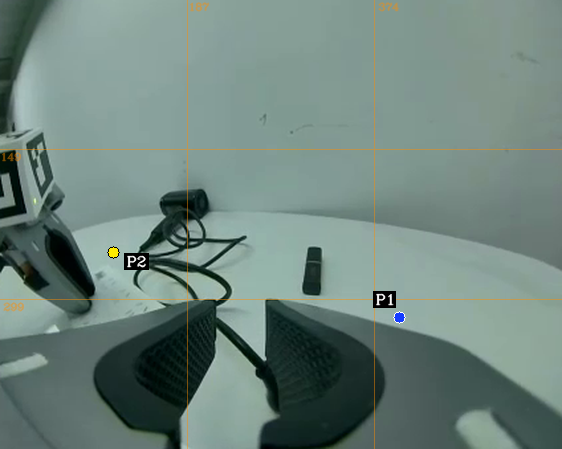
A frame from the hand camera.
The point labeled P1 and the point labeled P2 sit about 18.9 inches from each other.
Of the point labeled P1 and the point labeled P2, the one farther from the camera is the point labeled P2.
